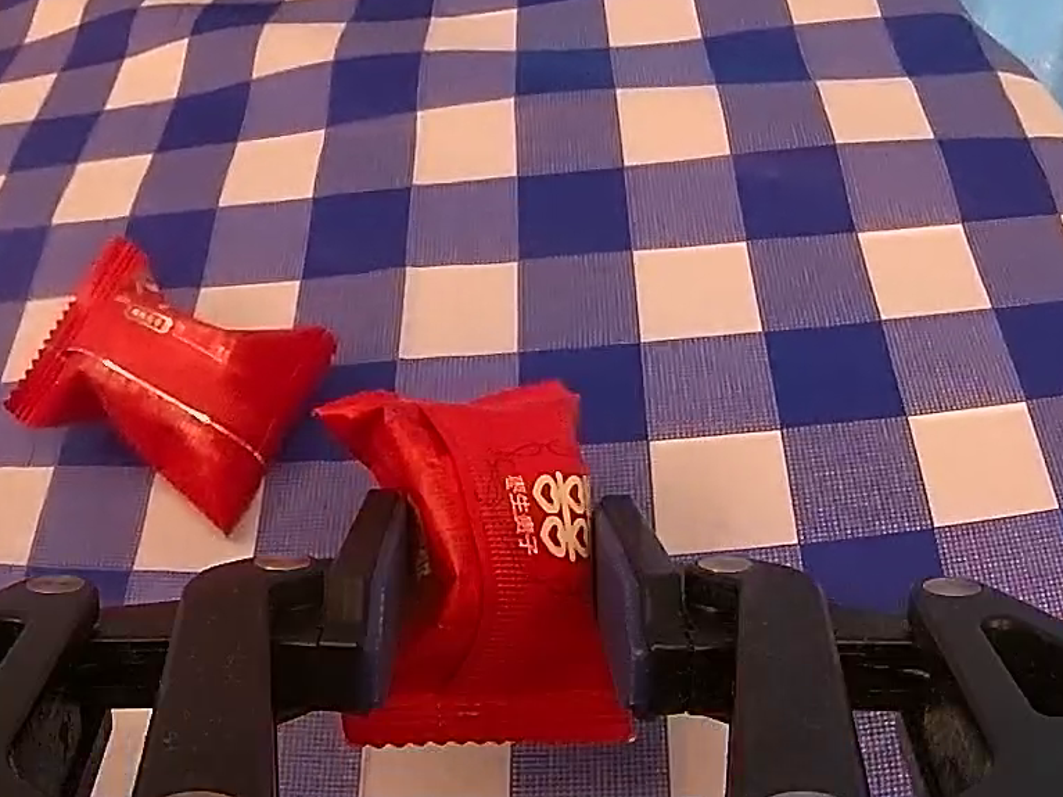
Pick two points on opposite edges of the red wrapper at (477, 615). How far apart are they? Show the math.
True size ≈ 4.6 cm
Opposite edges: (461, 404), (488, 740)
Size in pixels = √((488 - 461)² + (740 - 404)²) = 337 px
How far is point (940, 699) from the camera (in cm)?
7.5
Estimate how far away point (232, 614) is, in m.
0.085
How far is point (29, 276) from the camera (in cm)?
27.6
